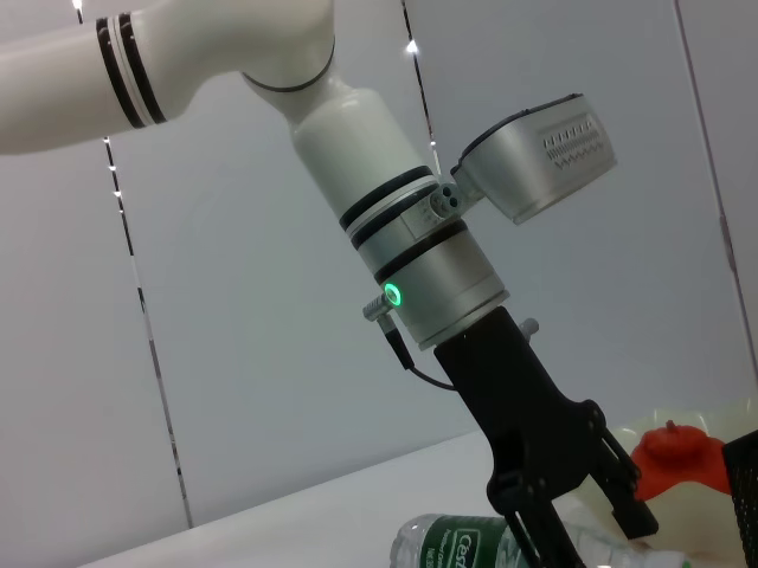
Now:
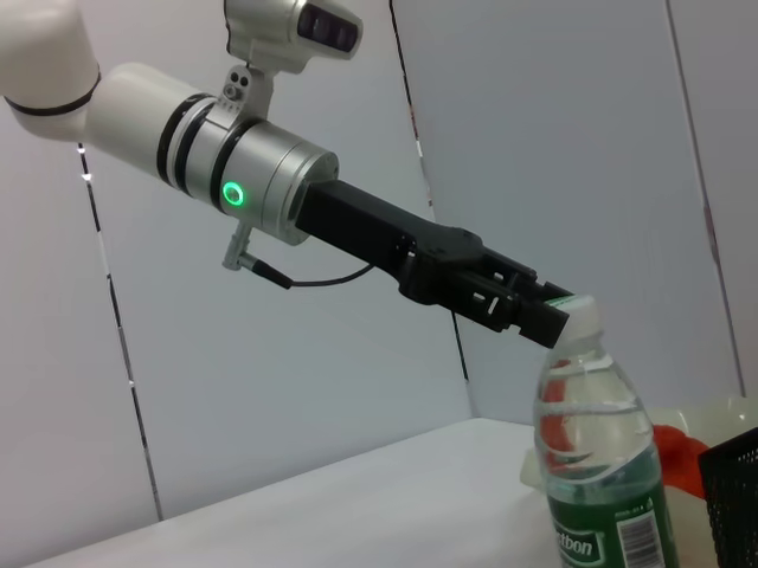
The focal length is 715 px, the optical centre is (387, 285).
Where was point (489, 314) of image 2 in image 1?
moved
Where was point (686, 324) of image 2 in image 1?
[704, 331]
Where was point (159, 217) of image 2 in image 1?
[188, 233]
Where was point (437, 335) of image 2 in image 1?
hidden
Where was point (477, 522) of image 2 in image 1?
hidden
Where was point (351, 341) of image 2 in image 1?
[373, 352]
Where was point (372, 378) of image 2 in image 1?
[394, 388]
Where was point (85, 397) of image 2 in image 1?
[118, 407]
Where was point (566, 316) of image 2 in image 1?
moved
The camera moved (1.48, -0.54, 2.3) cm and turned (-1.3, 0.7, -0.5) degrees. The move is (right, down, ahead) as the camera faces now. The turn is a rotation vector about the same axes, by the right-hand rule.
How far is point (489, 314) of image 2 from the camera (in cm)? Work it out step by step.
In image 1: it moved, so can't triangulate
Estimated depth ≈ 37.0 cm
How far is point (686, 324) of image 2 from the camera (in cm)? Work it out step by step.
In image 1: (704, 331)
Lens distortion: small
Without the rotation = (704, 331) rotated by (1.3, -0.7, 0.5) degrees = (693, 317)
Parallax in x = 693 - 686 = 7 px, too small to triangulate
Estimated depth ≈ 63.1 cm
